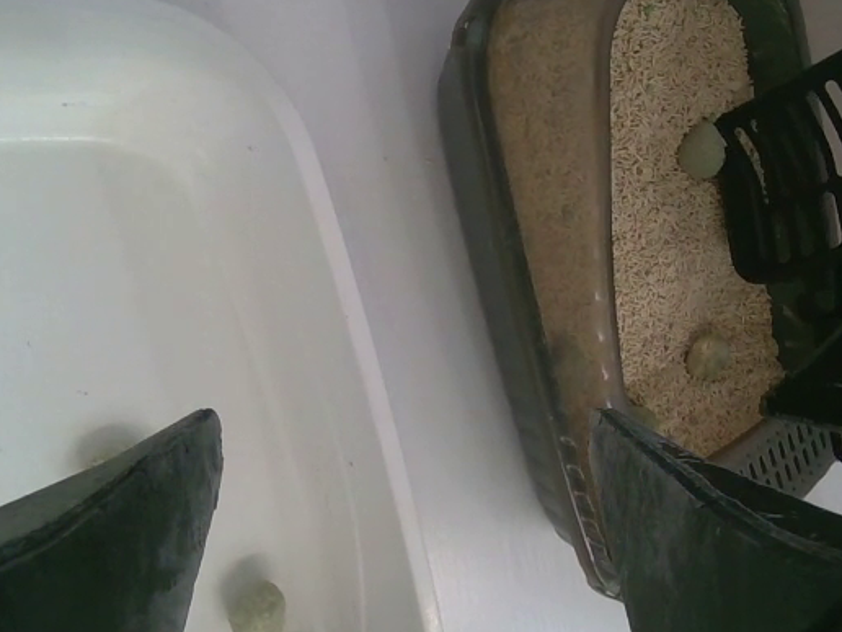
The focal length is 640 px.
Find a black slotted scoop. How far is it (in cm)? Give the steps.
Pixel: (811, 180)
Edge pixels: (780, 85), (840, 263)
Size in pixels = √((840 - 780)² + (263 - 85)²) = 188 px
Real size ≈ 11.1 cm
Distance from the camera = focal length × real size / size in pixels = 640 × 11.1 / 188 = 37.8 cm
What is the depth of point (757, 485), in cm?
9.6
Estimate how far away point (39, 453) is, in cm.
25.7
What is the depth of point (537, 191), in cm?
27.8
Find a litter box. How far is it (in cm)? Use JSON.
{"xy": [802, 5], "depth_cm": 37.4}
